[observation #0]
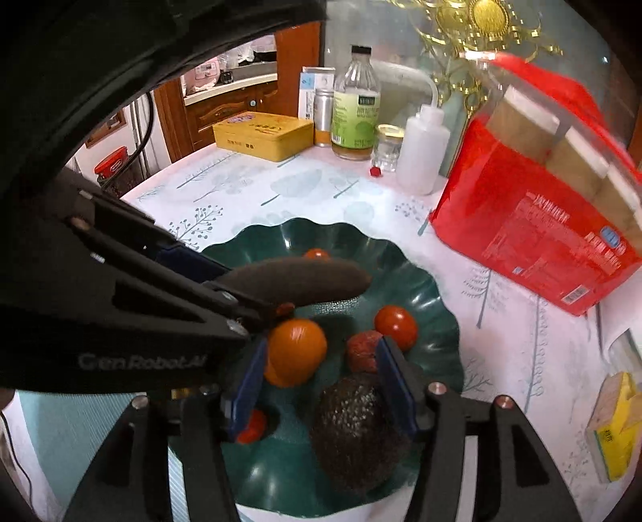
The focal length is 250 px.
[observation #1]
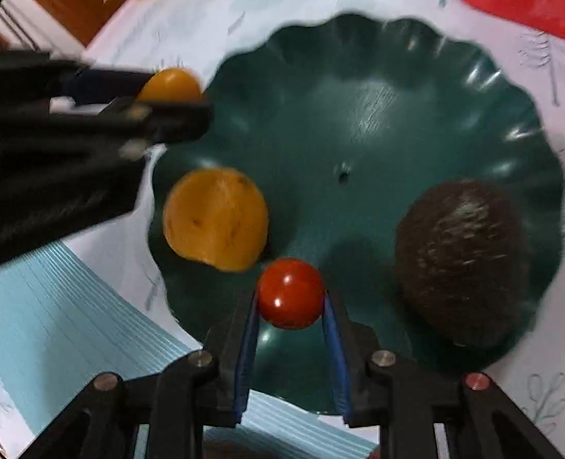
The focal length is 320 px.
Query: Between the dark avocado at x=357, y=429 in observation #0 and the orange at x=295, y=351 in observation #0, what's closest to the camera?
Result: dark avocado
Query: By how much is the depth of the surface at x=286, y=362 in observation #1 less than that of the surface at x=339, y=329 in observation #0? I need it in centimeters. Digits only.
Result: 3.9
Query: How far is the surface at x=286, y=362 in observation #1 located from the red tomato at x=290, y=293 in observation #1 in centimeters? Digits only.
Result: 6.0
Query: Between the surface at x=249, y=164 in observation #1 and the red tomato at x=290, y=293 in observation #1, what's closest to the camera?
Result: red tomato at x=290, y=293 in observation #1
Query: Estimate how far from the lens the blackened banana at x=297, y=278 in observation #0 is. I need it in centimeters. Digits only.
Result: 13.2
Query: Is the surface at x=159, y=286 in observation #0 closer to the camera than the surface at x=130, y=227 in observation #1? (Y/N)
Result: Y
